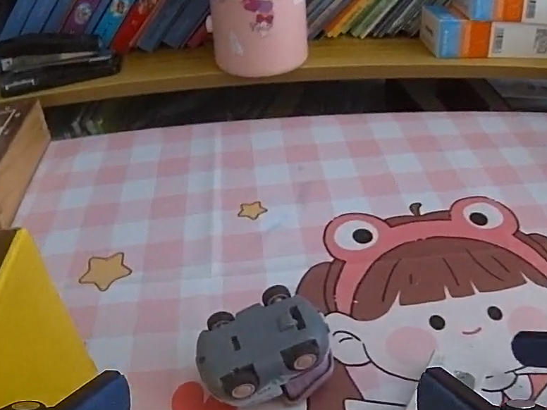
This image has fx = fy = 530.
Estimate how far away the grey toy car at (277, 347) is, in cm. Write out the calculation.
Actual size ≈ 6.3 cm
Edges: (201, 383), (328, 324)
Apparent size = √((328 - 201)² + (383 - 324)²) = 140 px
Depth = focal length × actual size / apparent size = 530 × 6.3 / 140 = 23.9 cm
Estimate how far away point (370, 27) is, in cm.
49.4
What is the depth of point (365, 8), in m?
0.483
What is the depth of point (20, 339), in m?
0.170
